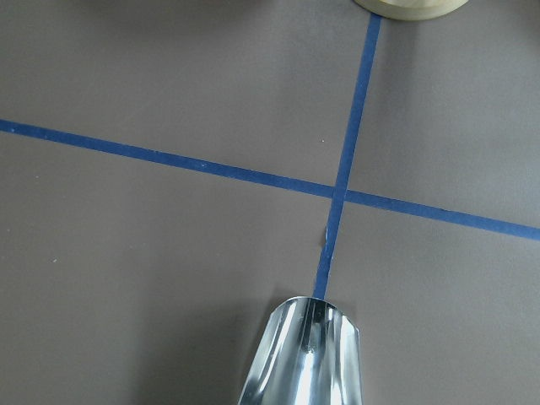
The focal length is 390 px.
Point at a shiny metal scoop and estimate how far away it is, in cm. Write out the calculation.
Location: (306, 362)
Endpoints: (256, 351), (359, 351)
Size in pixels = 359 − 256 = 103 px
Actual size ≈ 8.2 cm
Depth = focal length × actual size ÷ size in pixels = 390 × 8.2 ÷ 103 = 31.0 cm
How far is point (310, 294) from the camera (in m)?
0.33
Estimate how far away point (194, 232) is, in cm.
33.2
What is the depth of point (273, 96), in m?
0.34
